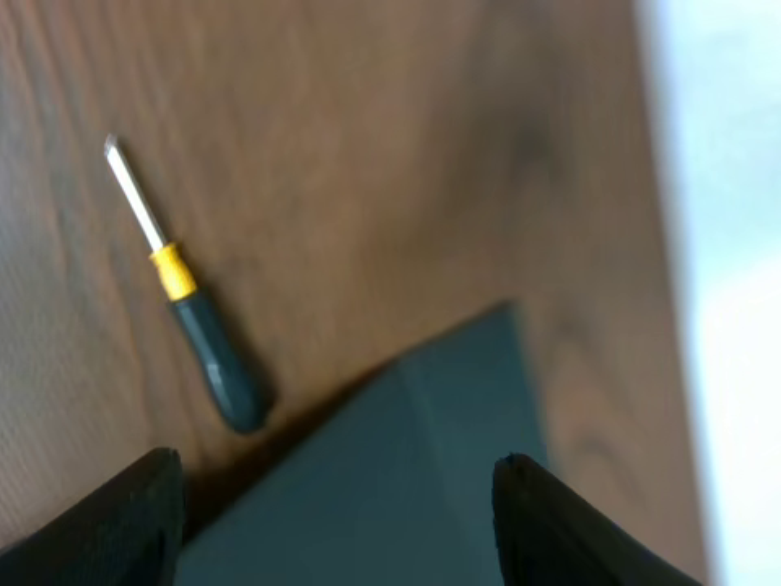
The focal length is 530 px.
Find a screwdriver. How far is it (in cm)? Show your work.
Location: (238, 397)
Edges: (109, 138), (254, 429)
Size in pixels = sqrt((254 - 109)^2 + (429 - 138)^2) = 325 px
Physical size ≈ 15.4 cm
Distance = focal length * physical size / size in pixels = 530 * 15.4 / 325 = 25.1 cm
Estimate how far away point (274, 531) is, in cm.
23.8
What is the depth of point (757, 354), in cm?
33.2
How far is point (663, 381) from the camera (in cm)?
37.3
